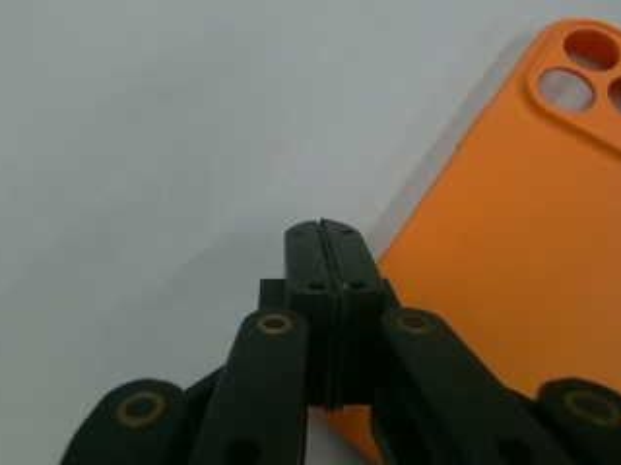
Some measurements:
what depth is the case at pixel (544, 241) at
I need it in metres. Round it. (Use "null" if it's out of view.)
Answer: 0.12
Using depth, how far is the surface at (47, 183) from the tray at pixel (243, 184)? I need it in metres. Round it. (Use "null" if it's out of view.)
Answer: null
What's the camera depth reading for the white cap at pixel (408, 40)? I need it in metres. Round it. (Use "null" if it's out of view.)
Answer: null
